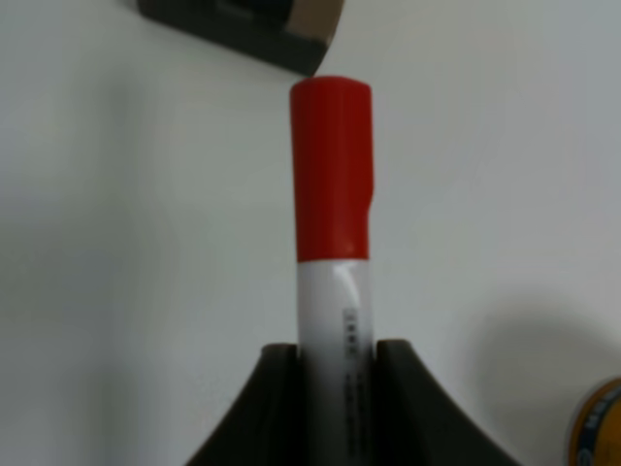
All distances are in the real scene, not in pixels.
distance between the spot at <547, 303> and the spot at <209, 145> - 15.5 centimeters
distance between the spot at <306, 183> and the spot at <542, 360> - 17.9 centimeters
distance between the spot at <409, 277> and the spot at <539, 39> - 12.6 centimeters
